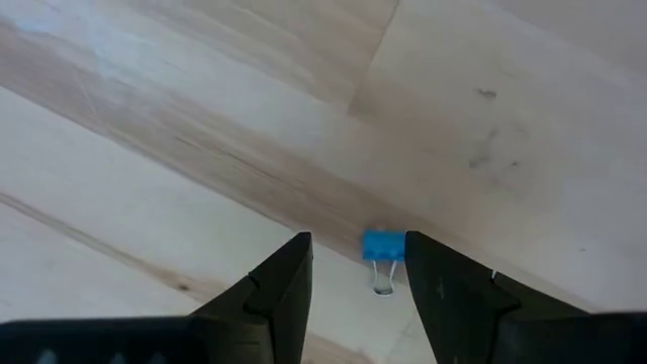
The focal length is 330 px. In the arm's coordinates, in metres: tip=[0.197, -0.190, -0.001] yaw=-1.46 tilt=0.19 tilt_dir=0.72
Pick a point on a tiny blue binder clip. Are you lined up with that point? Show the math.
Tiny blue binder clip: at (382, 248)
Going straight down, the gripper lands at: (356, 232)
Error right in the image ~ 0.009 m
Error up in the image ~ -0.005 m
Image right, in the arm's axes = (cos(yaw), sin(yaw)) = (cos(-1.46), sin(-1.46)) = (0.111, -0.994)
Image up, in the arm's axes = (-sin(yaw), cos(yaw)) = (0.994, 0.111)
Move = error right * image right + error up * image up = 0.009 * (0.111, -0.994) + (-0.005) * (0.994, 0.111) = (-0.004, -0.010) m
Target = tip + move = (0.197, -0.190) + (-0.004, -0.010) = (0.193, -0.200) m
Length of the move = sqrt((-0.004)**2 + (-0.010)**2) = 0.011 m
Lined up (within 0.02 m)? 0.011 < 0.02, so yes
